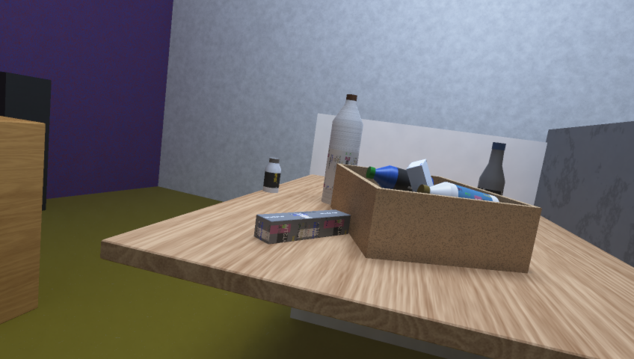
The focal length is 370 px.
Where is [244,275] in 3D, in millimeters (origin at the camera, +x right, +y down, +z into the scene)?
(-97, 127, 494)

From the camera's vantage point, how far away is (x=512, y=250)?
65.7cm

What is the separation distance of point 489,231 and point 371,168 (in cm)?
33.3

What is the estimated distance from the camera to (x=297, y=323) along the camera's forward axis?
5.740 feet

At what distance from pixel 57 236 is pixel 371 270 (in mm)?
2551

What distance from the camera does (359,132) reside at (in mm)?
1031

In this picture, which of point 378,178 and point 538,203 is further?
point 538,203

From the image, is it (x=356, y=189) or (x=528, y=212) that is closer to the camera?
(x=528, y=212)

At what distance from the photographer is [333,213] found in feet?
2.454

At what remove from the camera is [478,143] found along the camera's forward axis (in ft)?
4.974

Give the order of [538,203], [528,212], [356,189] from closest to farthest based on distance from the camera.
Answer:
[528,212]
[356,189]
[538,203]

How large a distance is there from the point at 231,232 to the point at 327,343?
3.785 ft

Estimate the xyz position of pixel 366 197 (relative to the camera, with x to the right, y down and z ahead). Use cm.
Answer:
(8.9, 3.2, 66.8)

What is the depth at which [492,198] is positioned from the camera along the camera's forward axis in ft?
2.431

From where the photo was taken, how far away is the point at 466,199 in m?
0.633

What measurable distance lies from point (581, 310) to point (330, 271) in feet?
1.177

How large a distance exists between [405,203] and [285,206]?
39.2 centimetres

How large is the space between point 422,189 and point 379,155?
90.0cm

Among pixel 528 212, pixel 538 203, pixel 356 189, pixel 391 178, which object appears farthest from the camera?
pixel 538 203

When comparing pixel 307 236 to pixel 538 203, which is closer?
pixel 307 236

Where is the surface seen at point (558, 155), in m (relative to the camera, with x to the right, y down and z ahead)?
(0.859, -0.086, 1.323)

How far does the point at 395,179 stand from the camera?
35.54 inches

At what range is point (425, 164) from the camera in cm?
83.9
